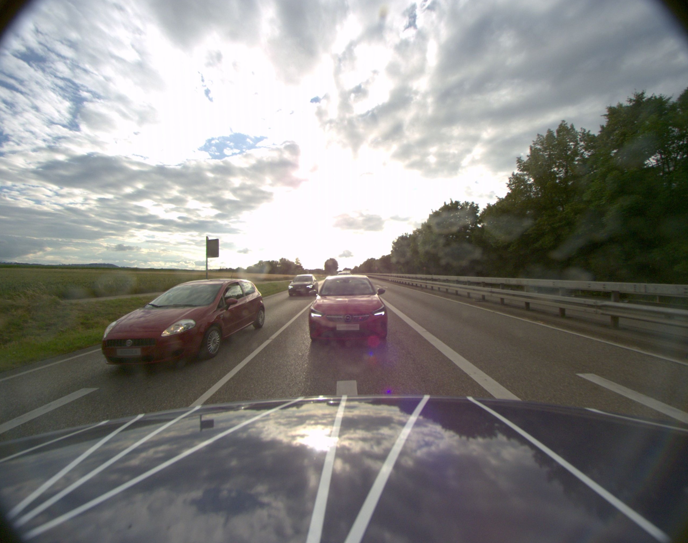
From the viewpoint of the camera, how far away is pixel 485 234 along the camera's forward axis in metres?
26.9

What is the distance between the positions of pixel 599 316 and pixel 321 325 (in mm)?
6187

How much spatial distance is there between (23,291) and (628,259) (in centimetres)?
3276

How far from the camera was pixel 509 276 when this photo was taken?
2736 cm

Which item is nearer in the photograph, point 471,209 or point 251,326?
point 251,326

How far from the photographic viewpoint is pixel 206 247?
526 inches

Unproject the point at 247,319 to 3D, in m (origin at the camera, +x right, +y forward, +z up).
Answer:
(-2.42, 6.09, -1.21)

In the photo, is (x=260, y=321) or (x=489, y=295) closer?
(x=260, y=321)

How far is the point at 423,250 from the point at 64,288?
43914 millimetres

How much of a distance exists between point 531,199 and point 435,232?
65.2ft

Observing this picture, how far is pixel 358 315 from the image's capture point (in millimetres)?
4809

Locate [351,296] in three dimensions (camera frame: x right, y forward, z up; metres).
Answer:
(0.20, 6.71, -0.69)

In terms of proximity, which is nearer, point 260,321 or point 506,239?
point 260,321

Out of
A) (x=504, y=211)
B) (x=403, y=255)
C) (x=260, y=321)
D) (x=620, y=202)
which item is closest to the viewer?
(x=260, y=321)

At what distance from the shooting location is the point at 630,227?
536 inches

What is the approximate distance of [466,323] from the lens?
733cm

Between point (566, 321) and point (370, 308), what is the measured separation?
6309mm

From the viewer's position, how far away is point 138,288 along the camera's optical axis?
16926mm

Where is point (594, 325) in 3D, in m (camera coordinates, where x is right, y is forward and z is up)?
(6.75, 6.53, -1.46)

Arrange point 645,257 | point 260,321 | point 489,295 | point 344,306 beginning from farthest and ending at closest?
point 645,257, point 489,295, point 260,321, point 344,306

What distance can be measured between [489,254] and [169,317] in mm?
33191

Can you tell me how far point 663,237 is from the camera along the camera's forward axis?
13.8 meters

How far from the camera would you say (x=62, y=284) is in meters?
14.5
